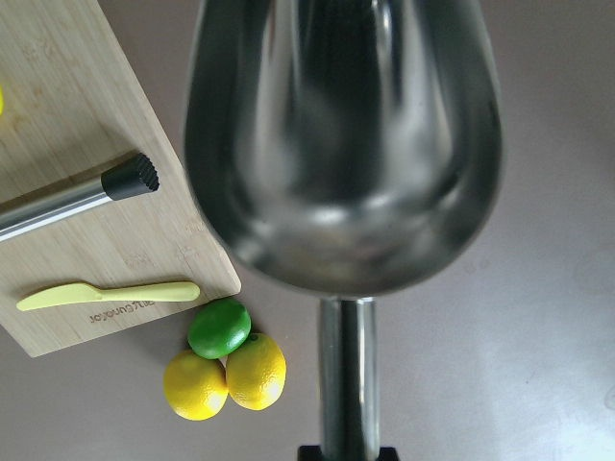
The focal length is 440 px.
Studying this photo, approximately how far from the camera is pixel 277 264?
126mm

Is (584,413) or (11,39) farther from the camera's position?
(584,413)

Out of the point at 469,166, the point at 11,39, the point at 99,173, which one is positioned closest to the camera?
the point at 469,166

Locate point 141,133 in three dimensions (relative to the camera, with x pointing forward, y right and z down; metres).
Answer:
(0.358, -0.134, -0.077)

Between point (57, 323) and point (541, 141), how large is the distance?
0.498 meters

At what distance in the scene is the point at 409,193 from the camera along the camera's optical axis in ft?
0.427

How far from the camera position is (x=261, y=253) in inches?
5.03

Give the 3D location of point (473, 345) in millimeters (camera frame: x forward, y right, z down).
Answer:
(531, 196, 139)

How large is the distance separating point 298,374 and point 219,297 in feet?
0.514

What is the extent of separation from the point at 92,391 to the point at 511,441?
1.862 feet

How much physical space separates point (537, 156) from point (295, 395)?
0.383m

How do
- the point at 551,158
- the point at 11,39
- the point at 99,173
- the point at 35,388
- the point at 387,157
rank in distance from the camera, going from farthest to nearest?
the point at 35,388 > the point at 551,158 > the point at 99,173 > the point at 11,39 > the point at 387,157

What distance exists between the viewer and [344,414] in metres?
0.099

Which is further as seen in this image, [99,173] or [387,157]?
[99,173]

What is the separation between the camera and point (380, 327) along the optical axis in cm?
50.5

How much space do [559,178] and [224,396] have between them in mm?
407

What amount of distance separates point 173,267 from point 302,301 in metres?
0.139

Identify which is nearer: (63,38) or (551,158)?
(63,38)

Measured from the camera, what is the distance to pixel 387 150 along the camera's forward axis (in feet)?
0.419

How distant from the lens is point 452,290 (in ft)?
1.592

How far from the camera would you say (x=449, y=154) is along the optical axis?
0.139 m

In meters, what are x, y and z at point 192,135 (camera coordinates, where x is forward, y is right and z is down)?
(0.133, -0.035, -0.028)

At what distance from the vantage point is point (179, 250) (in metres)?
0.415
